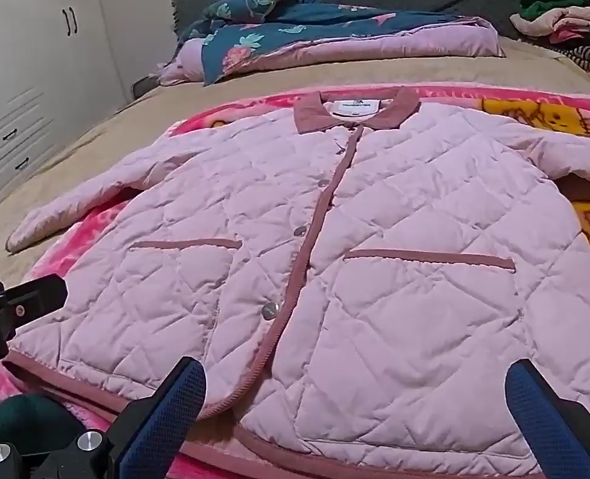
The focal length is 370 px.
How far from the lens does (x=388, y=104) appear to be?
0.65 m

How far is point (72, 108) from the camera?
2.19 m

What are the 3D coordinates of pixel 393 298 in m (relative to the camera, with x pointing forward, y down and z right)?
(0.260, 0.043, 0.071)

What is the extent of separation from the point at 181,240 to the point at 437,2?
2.02 metres

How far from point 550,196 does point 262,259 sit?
11.83 inches

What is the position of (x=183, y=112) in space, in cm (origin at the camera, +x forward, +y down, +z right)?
(112.7, -41.1, -37.2)

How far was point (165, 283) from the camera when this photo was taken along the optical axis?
0.33 m

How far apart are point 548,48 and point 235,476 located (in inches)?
76.87

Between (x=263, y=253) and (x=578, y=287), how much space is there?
27.4 centimetres

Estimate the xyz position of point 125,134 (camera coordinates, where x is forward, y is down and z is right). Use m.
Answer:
(1.092, -0.341, -0.563)

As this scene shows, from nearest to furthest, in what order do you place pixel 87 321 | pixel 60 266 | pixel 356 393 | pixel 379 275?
1. pixel 356 393
2. pixel 379 275
3. pixel 87 321
4. pixel 60 266

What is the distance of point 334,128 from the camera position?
596 millimetres

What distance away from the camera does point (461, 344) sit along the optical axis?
0.22 metres

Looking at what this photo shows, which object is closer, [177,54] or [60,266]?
[60,266]

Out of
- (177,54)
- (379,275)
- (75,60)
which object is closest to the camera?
(379,275)

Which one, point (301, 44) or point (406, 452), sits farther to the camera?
point (301, 44)

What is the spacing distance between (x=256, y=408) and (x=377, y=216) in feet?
0.69

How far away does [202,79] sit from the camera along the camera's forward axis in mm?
1549

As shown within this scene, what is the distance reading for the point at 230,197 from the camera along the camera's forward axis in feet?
1.47

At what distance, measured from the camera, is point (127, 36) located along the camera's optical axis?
93.49 inches

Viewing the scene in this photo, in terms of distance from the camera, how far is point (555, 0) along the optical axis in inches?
46.12

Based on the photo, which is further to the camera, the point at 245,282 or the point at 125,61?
the point at 125,61

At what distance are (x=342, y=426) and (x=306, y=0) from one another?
6.369 feet
